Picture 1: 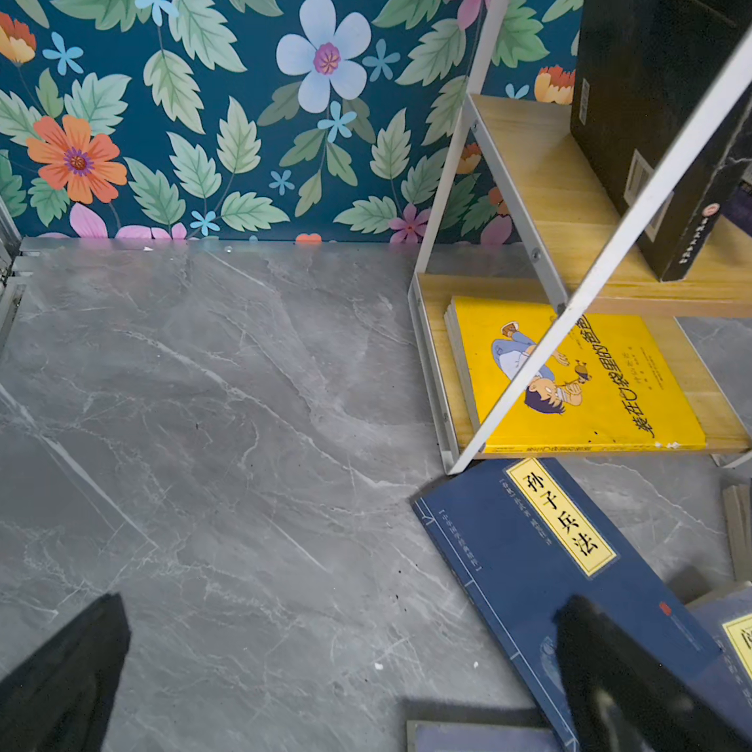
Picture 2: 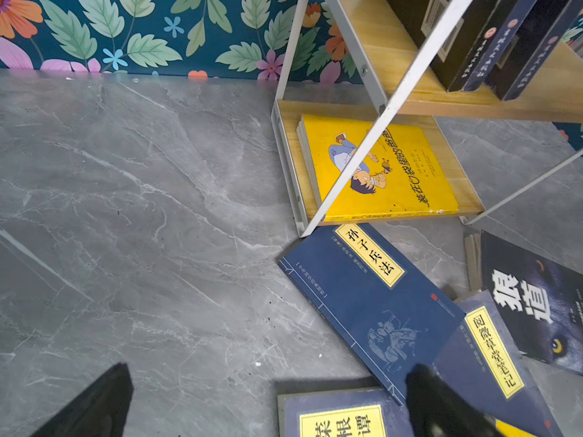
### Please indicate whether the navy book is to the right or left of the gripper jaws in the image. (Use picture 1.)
right

